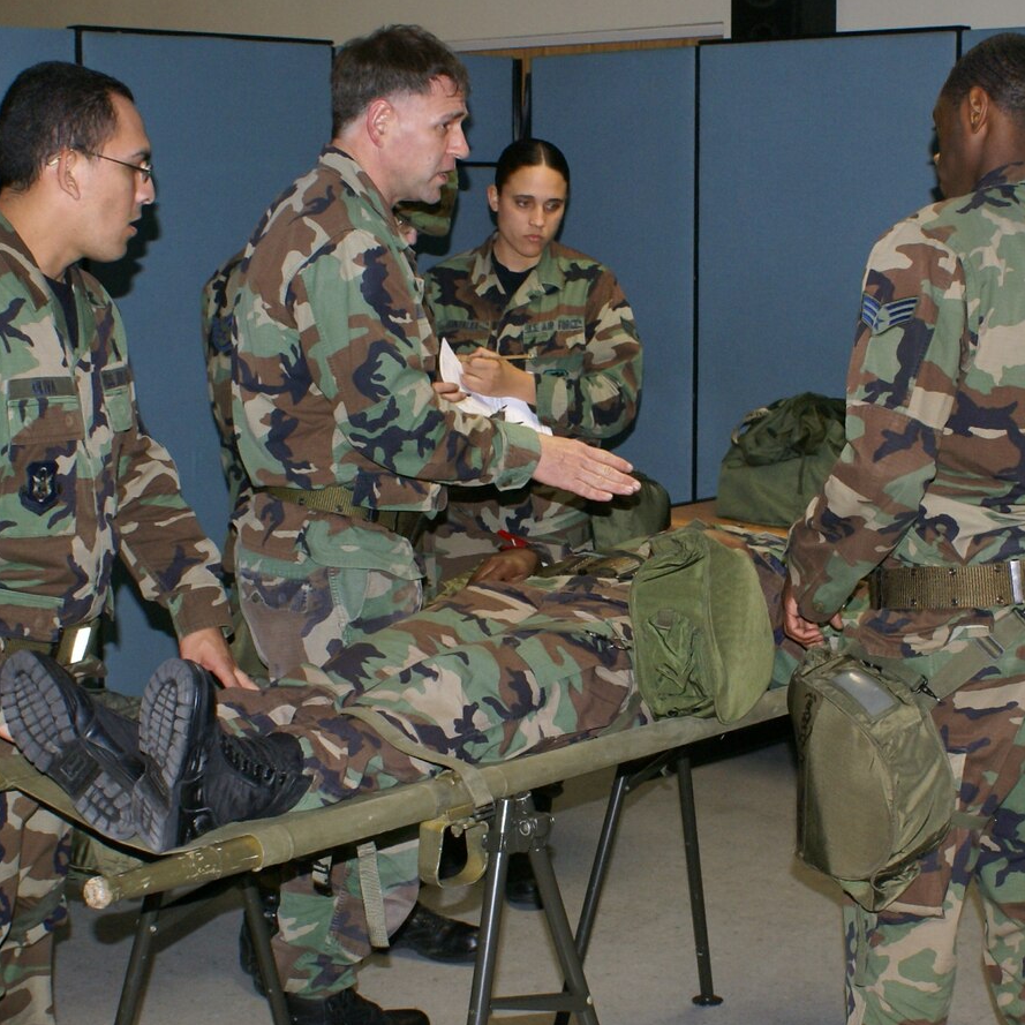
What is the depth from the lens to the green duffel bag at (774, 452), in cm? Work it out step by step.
Opposite edges: (785, 397), (785, 528)
Real size across the line of sight ≈ 29.3 cm
Apparent size = 528 - 397 = 131 px
Focal length ≈ 1750 px
Distance from the camera = focal length × real size / apparent size = 1750 × 29.3 / 131 = 391.4 cm
